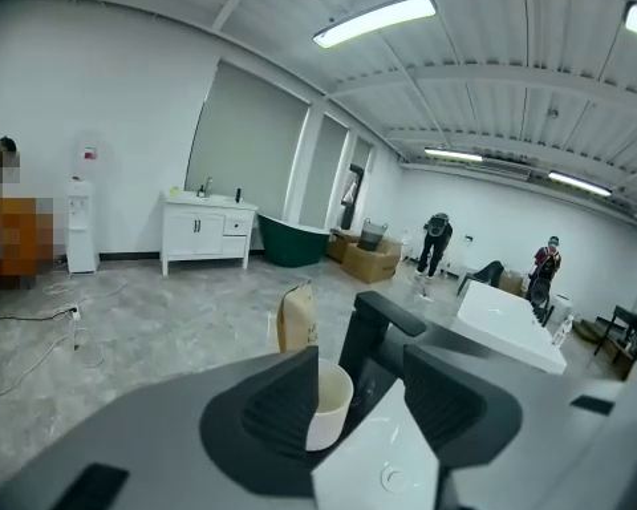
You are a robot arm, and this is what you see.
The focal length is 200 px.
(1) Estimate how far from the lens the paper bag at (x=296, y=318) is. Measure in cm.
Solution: I'd say 18.8 cm.
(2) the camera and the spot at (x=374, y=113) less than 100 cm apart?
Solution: no
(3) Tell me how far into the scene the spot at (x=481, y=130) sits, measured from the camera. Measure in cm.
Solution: The camera is 222.4 cm from the spot at (x=481, y=130).
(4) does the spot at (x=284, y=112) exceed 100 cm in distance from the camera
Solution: yes
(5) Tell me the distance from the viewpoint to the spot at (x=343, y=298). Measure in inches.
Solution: I'd say 90.1 in.
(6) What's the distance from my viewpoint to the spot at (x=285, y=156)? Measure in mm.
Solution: Maybe 2980 mm.
